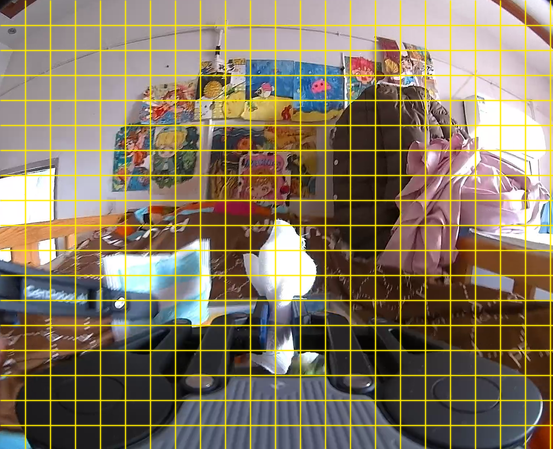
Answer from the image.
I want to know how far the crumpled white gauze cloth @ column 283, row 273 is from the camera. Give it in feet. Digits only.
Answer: 0.4
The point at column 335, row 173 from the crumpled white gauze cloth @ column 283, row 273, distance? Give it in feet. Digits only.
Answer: 3.1
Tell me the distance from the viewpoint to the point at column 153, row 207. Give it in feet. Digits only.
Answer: 3.8
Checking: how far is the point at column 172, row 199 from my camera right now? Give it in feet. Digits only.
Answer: 4.2
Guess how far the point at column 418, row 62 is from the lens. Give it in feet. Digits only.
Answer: 4.1
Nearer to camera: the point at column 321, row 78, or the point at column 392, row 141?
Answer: point at column 392, row 141
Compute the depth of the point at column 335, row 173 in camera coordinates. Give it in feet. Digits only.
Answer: 3.4
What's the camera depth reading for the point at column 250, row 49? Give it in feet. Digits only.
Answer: 4.1
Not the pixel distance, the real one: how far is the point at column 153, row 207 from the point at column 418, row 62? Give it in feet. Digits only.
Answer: 5.6
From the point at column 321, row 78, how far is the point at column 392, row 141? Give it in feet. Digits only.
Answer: 2.3
